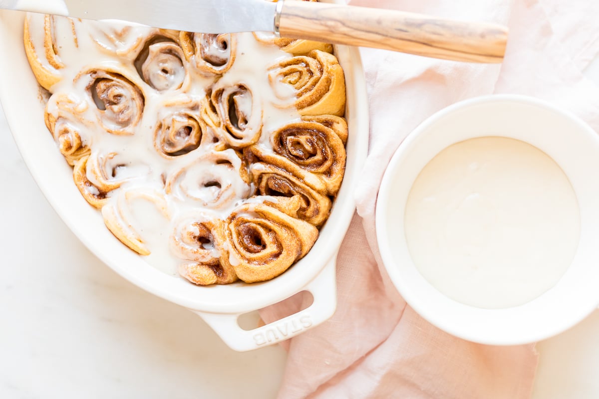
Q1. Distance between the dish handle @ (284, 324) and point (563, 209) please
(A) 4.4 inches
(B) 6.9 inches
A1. B

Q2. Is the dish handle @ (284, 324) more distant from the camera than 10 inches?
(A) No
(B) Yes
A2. B

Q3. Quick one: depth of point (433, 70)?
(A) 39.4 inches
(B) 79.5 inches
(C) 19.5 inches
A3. C

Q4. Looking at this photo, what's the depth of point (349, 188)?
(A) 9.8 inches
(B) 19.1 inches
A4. B

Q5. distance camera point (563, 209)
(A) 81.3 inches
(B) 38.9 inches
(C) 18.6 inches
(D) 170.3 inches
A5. C

